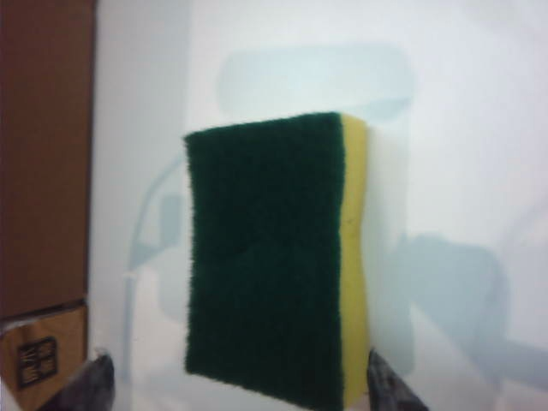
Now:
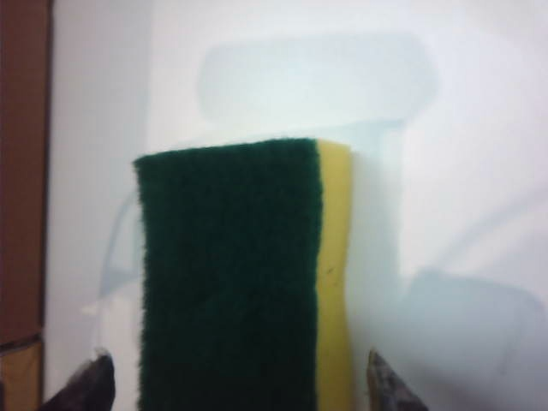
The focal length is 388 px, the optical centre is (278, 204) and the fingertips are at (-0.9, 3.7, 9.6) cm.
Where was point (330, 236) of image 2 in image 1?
[351, 191]
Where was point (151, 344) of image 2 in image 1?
[198, 289]
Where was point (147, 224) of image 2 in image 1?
[195, 189]
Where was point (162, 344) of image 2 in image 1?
[205, 290]
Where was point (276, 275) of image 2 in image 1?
[306, 224]
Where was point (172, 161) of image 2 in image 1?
[217, 135]
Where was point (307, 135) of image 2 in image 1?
[332, 110]
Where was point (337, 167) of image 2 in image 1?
[357, 136]
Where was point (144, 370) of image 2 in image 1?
[192, 310]
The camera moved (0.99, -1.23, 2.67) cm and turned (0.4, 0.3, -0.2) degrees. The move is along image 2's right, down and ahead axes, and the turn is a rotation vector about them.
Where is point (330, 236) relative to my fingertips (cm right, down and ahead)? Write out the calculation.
In image 1: (351, 191)
Lens distortion: small
Without the rotation = (351, 191) rotated by (-0.4, -0.3, 0.2) degrees = (349, 194)
Disparity in y = 194 - 236 = -42 px
Pixels from centre = 194 - 204 = -10 px
Depth = (focal length * move down - pixels from centre * move ahead) / disparity = (388 * (-1.23) - (-10) * 2.67) / (-42) = (-477.24 - (-26.7)) / (-42) = -450.54 / (-42) = 10.7 cm
Right of the camera = (x - centre x) * depth / focal length = (330 - 278) * 10.7 / 388 = 1.4 cm
Down from the camera = (y - centre y) * depth / focal length = (236 - 204) * 10.7 / 388 = 0.9 cm
Offset = (right, down, depth) - fingertips = (1.4, 0.9, 10.7) - (-0.9, 3.7, 9.6) = (2.3, -2.8, 1.1) cm
Is that point where the fingertips would close? no
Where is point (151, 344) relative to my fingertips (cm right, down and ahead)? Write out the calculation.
In image 1: (198, 289)
Lens distortion: small
Without the rotation = (198, 289) rotated by (-0.4, -0.3, 0.2) degrees = (195, 292)
Disparity in y = 292 - 344 = -52 px
Pixels from centre = 292 - 204 = 88 px
Depth = (focal length * move down - pixels from centre * move ahead) / disparity = (388 * (-1.23) - 88 * 2.67) / (-52) = (-477.24 - 234.96) / (-52) = -712.2 / (-52) = 13.7 cm
Right of the camera = (x - centre x) * depth / focal length = (151 - 278) * 13.7 / 388 = -4.5 cm
Down from the camera = (y - centre y) * depth / focal length = (344 - 204) * 13.7 / 388 = 4.9 cm
Offset = (right, down, depth) - fingertips = (-4.5, 4.9, 13.7) - (-0.9, 3.7, 9.6) = (-3.6, 1.2, 4.1) cm
Is that point where the fingertips would close? no
